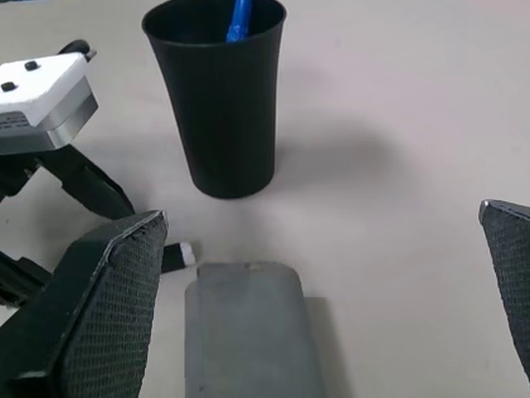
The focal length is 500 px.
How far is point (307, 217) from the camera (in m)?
0.316
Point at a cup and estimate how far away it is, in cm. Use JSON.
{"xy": [217, 96], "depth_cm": 27.8}
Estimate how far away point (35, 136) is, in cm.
21.0
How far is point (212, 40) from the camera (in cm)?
31.5
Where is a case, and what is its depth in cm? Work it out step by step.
Pixel: (252, 373)
Endpoints: (185, 380), (322, 380)
Apparent size = 322 - 185 = 137 px
Actual size ≈ 5.6 cm
Distance = focal length * actual size / apparent size = 500 * 5.6 / 137 = 20.4 cm
